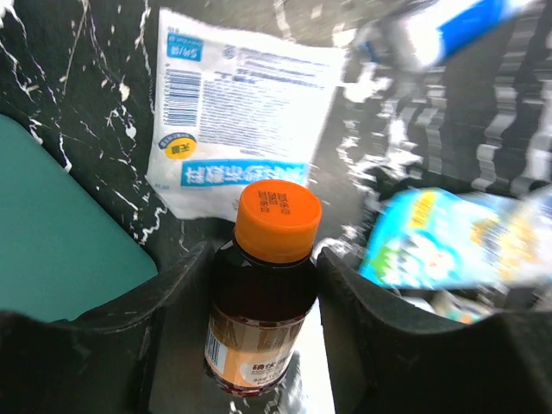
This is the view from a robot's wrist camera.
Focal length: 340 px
Seen from the camera, which is farther off, the blue packet located at <435, 239> or the orange cap located at <279, 211>?
Options: the blue packet | the orange cap
the blue packet
